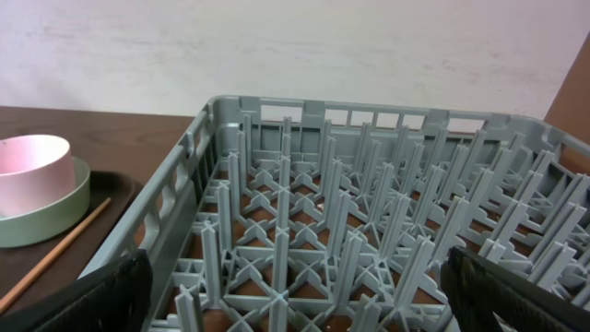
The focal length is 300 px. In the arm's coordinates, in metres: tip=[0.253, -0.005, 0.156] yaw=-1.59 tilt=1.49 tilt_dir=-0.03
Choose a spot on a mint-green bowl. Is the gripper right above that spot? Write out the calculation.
Mint-green bowl: at (28, 229)
Going straight down, the gripper lands: below the picture
Error right in the picture ≈ -0.244 m
Error up in the picture ≈ 0.146 m
Picture right, in the arm's axes = (cos(yaw), sin(yaw)) = (cos(-1.59), sin(-1.59)) = (-0.019, -1.000)
Picture up, in the arm's axes = (-sin(yaw), cos(yaw)) = (1.000, -0.019)
Move = error right · picture right + error up · picture up = -0.244 · (-0.019, -1.000) + 0.146 · (1.000, -0.019) = (0.151, 0.241) m
Goal = tip + move = (0.253, -0.005) + (0.151, 0.241) = (0.404, 0.236) m
Length of the move = √(0.151² + 0.241²) = 0.284 m
Lined up (within 0.02 m)? 0.284 ≥ 0.02, so no
